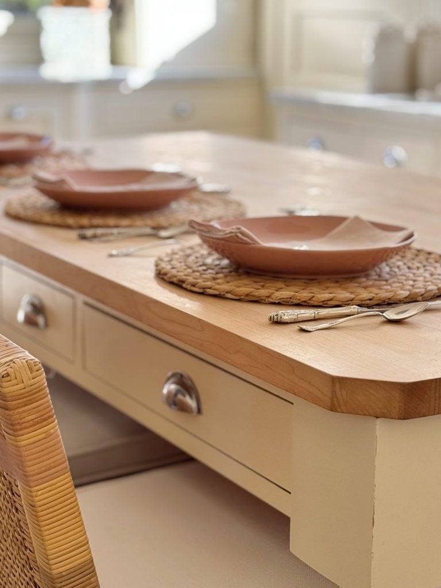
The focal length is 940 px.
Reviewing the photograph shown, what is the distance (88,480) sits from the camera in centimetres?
126

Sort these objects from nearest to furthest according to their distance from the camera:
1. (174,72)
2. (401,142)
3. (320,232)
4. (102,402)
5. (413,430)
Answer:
1. (413,430)
2. (320,232)
3. (102,402)
4. (401,142)
5. (174,72)

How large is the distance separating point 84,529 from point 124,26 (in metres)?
4.13

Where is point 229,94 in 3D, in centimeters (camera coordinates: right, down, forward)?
(5, -96, 452)

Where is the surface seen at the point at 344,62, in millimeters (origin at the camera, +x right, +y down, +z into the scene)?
(562, -1053, 4277)

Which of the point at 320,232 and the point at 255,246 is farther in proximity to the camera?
the point at 320,232

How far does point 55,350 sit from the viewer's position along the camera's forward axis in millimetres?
1374

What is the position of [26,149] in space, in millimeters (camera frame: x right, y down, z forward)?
(-389, -290, 1890)

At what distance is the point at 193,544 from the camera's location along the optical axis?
1052mm

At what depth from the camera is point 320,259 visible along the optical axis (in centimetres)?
102

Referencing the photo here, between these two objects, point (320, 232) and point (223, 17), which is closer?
point (320, 232)

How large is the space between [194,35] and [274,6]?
0.41m

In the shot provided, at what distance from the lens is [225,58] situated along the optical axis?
4672 millimetres

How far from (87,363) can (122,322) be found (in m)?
0.12

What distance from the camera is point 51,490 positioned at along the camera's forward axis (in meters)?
0.70

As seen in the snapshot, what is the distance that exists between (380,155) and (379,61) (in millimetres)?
516

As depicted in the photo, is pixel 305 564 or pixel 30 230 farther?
pixel 30 230

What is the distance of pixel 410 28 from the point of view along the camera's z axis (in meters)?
3.88

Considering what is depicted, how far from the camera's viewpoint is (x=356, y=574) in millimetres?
788

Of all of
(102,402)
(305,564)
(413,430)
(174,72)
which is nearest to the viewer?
(413,430)

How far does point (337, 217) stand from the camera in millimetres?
1226

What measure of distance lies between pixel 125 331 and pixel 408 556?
0.51 meters

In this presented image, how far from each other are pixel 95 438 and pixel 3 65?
3.39 metres
